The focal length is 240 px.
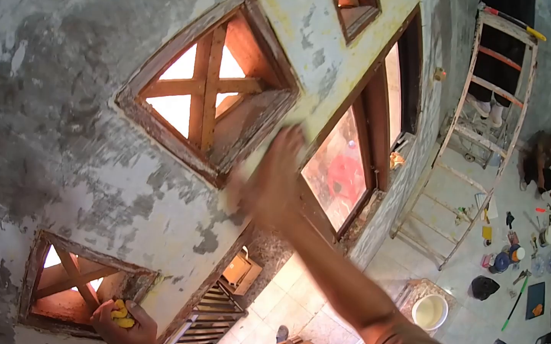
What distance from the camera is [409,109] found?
1151mm

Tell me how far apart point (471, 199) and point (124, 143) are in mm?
2966

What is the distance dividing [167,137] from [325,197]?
2.159 feet

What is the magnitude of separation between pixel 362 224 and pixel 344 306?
900 millimetres

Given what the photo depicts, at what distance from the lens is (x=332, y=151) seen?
8.522 feet

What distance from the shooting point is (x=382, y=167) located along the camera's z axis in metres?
1.009

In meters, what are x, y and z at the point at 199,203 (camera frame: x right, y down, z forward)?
(-0.105, 0.043, 0.312)

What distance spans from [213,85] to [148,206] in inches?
7.15

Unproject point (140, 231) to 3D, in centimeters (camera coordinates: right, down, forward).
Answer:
(-17.1, 7.4, 25.6)

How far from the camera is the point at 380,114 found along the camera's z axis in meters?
0.709

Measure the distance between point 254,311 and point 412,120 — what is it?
250.6 centimetres

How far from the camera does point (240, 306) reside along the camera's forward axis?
2473 mm

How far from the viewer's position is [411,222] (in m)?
2.155

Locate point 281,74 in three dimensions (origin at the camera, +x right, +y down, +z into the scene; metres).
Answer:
(0.009, -0.147, 0.330)

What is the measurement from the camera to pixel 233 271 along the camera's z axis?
2.440m

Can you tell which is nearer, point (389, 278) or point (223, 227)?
point (223, 227)

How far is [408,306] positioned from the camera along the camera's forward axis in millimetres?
1124

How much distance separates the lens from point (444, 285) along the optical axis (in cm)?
171.5

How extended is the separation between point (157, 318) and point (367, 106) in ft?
2.703
